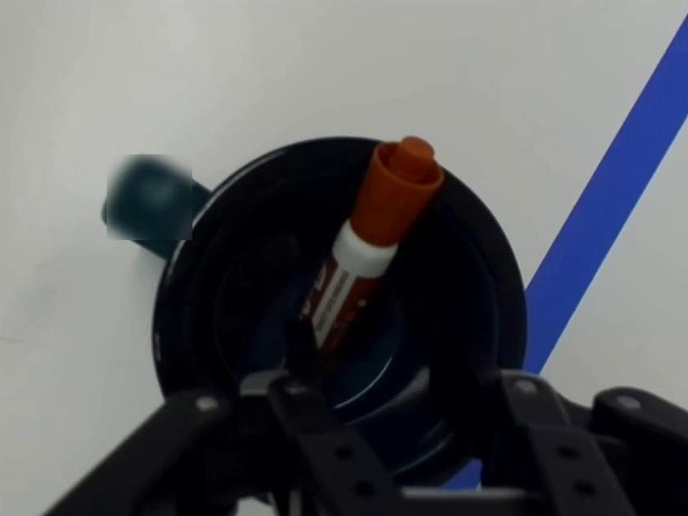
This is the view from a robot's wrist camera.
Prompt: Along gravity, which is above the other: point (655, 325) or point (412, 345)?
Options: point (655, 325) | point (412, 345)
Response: point (412, 345)

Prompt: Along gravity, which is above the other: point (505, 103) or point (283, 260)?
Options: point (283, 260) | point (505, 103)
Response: point (283, 260)

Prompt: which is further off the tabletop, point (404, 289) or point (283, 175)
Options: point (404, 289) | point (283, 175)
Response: point (283, 175)

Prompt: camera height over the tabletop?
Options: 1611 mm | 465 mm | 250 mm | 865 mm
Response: 250 mm

